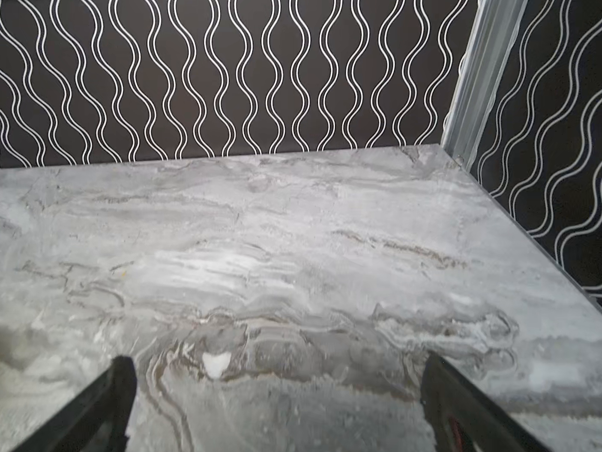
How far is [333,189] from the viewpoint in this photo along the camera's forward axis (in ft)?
1.225

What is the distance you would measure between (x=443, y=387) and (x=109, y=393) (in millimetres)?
95

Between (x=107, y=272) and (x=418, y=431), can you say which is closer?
(x=418, y=431)

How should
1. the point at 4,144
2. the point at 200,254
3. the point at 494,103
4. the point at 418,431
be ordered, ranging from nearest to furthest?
1. the point at 418,431
2. the point at 200,254
3. the point at 494,103
4. the point at 4,144

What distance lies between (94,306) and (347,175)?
0.317m

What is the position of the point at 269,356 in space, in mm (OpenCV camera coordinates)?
(-24, 89, 215)

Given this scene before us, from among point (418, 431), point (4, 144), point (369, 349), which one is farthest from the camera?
point (4, 144)

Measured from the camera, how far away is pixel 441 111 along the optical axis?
0.464 metres

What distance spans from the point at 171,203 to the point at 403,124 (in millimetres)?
375

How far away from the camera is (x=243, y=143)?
478 millimetres

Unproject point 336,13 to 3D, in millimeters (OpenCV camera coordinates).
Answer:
(47, -269, 379)

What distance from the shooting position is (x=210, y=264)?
0.920 feet

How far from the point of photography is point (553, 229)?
34.8 cm

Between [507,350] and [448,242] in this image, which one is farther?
[448,242]

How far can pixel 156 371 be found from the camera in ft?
0.679

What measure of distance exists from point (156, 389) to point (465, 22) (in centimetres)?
52.4

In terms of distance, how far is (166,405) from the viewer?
19.1cm

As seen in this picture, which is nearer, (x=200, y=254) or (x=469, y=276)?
(x=469, y=276)

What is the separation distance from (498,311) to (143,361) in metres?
0.275

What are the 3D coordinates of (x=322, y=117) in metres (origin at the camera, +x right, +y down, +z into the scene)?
(0.033, -0.165, 0.461)

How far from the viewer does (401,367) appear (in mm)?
210

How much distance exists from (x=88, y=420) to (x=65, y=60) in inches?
20.25

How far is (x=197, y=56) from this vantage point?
400mm
